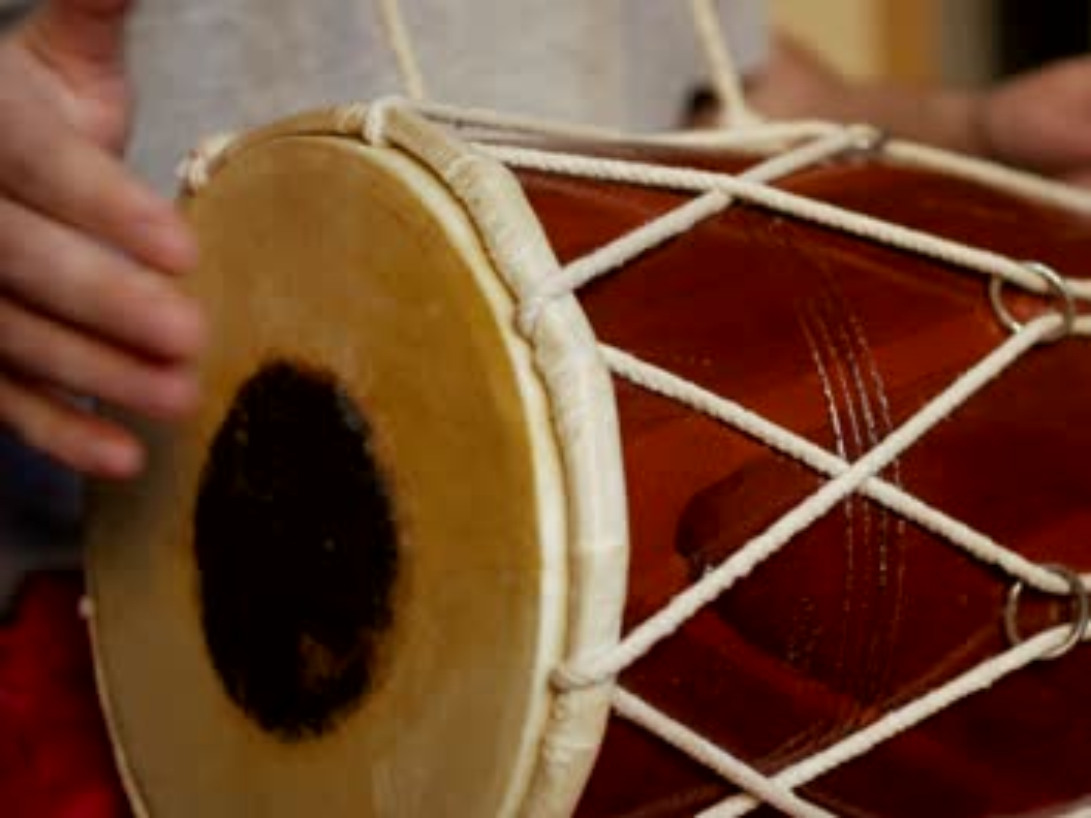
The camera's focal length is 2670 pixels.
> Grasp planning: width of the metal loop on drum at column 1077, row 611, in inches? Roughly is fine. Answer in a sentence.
A grasp on the metal loop on drum at column 1077, row 611 requires a jaw opening of about 1 in.
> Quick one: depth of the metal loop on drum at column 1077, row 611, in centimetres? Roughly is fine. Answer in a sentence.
The camera sees the metal loop on drum at column 1077, row 611 at a depth of 81 cm.
